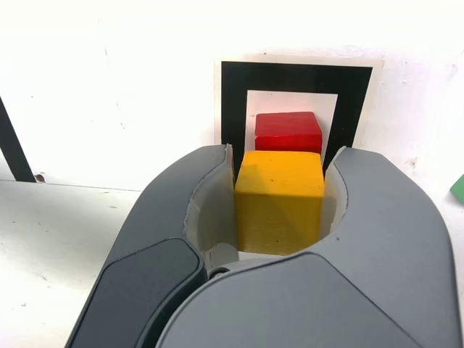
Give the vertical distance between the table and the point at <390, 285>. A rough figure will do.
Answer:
Its height is 157 mm.
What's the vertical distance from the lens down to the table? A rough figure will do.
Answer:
The camera is at 196 mm.
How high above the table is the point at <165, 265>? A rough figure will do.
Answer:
Its height is 150 mm.
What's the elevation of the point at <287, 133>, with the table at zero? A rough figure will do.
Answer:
Its height is 37 mm.
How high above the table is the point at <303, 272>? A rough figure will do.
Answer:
It's 155 mm up.
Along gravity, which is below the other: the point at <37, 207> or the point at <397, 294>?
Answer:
It's the point at <37, 207>.
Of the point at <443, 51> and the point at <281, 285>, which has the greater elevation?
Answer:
The point at <281, 285> is higher.
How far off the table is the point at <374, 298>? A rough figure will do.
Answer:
Its height is 160 mm.
